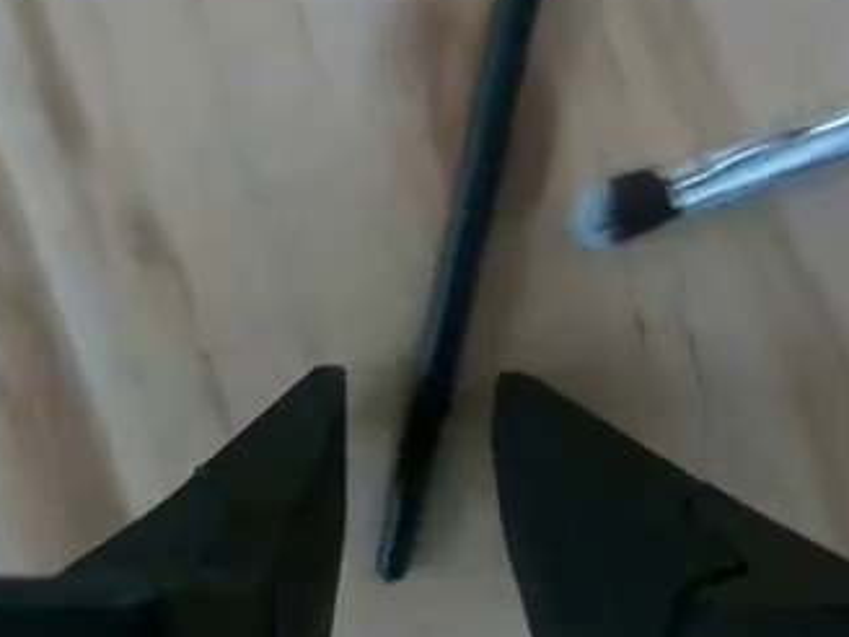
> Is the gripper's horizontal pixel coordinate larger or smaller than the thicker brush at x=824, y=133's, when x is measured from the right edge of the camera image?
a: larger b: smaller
a
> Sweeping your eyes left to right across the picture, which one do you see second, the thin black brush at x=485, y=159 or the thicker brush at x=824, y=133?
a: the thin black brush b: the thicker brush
b
